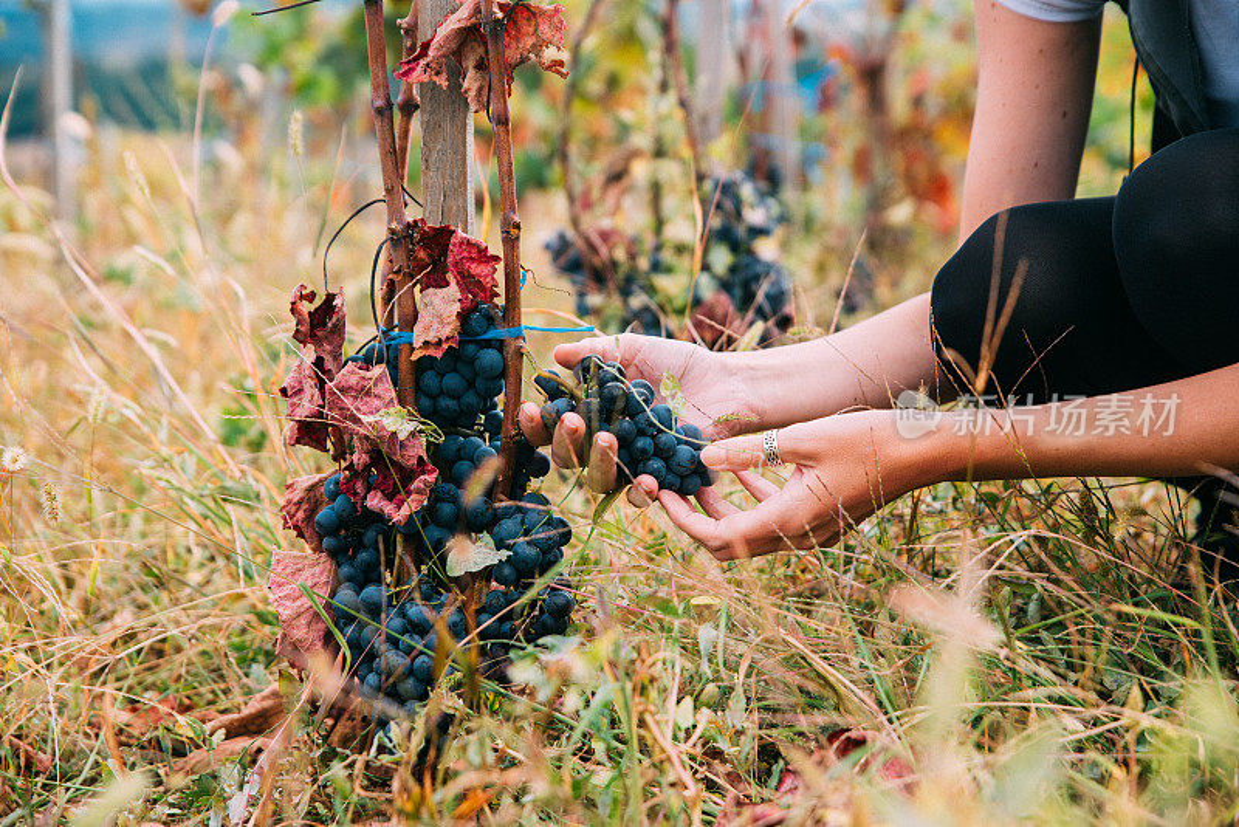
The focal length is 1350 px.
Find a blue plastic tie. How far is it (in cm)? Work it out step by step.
Position in the image: (490, 333)
Opposite edges: (383, 338), (597, 329)
Size in pixels = √((597 − 383)² + (338 − 329)²) = 214 px
True size ≈ 13.7 cm
Depth = focal length × true size ÷ size in pixels = 1350 × 13.7 ÷ 214 = 86.4 cm
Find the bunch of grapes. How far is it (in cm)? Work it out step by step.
Position in the image: (451, 510)
Opposite edges: (414, 711), (491, 308)
Size in pixels = √((491 − 414)² + (711 − 308)²) = 410 px
True size ≈ 26.5 cm
Depth = focal length × true size ÷ size in pixels = 1350 × 26.5 ÷ 410 = 87.3 cm
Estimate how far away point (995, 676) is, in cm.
89.3
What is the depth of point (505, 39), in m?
0.84
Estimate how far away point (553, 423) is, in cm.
88.2
